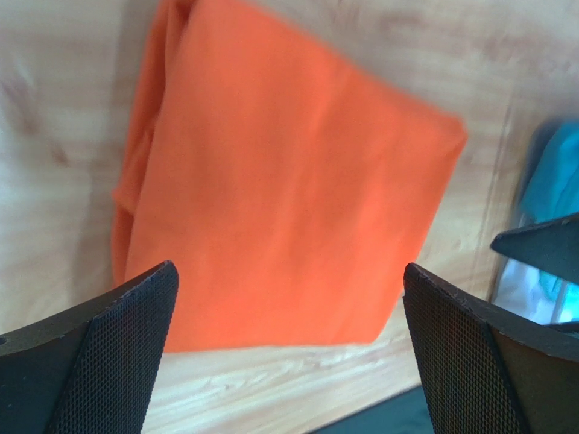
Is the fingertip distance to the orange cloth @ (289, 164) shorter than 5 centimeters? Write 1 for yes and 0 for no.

0

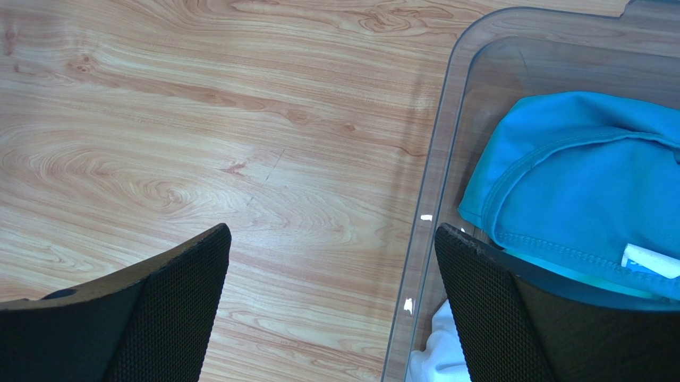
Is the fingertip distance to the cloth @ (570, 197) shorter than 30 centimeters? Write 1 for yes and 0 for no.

1

